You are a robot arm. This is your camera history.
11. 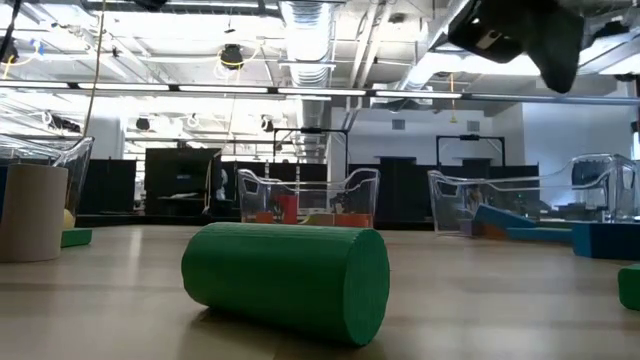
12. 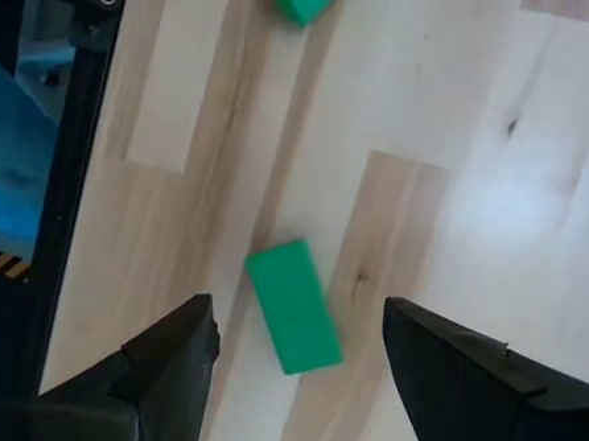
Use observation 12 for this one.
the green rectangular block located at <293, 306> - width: 1.2 in
